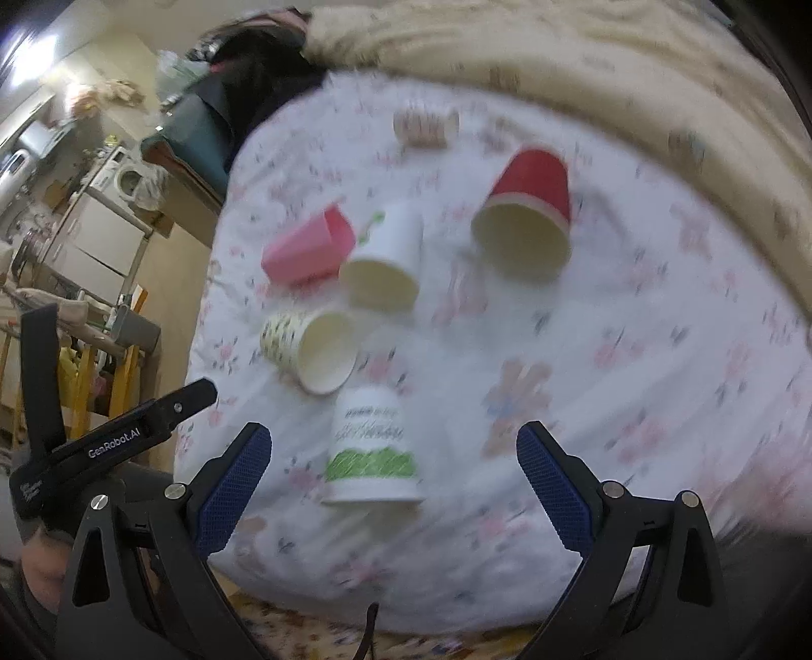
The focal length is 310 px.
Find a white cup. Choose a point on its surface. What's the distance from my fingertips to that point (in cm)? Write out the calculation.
Where the fingertips would meet: at (395, 423), depth ≈ 12.9 cm
White cup: at (314, 347), depth ≈ 25.2 cm
Ahead = object depth - fingertip depth = 25.2 - 12.9 = 12.3 cm
Right of the fingertips ≈ -6.6 cm
Down from the fingertips ≈ -2.9 cm
Distance = sqrt(ahead^2 + right^2 + down^2) = sqrt(12.3^2 + (-6.6)^2 + (-2.9)^2) = 14.3 cm
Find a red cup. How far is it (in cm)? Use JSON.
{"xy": [522, 223], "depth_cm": 21.0}
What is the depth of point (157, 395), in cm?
115.4
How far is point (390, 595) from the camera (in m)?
0.181
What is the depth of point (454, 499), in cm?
20.2
